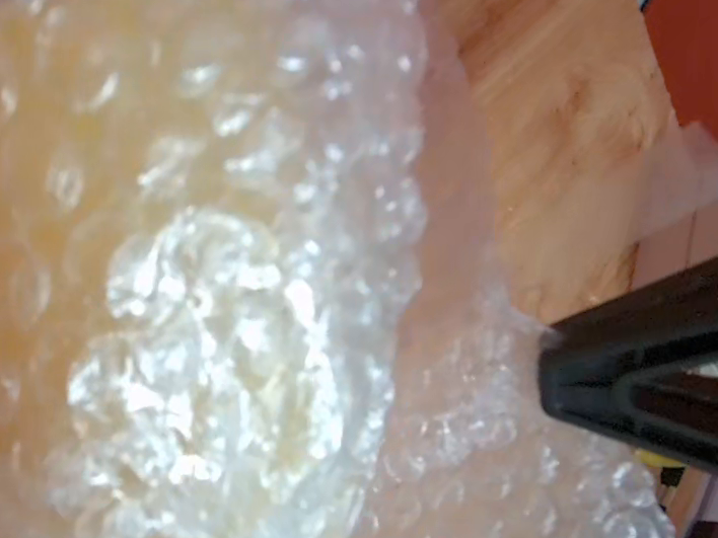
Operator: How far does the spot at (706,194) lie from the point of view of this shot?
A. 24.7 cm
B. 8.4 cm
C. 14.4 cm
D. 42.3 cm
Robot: D.
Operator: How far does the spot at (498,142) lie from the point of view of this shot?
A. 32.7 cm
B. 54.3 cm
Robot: A.
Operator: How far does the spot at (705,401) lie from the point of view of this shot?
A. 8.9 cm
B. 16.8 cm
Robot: B.
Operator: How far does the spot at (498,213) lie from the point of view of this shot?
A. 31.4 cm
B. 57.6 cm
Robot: A.
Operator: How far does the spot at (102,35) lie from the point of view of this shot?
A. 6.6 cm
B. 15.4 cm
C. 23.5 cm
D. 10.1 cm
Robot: A.
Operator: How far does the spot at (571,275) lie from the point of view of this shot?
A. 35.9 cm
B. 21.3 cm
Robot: A.
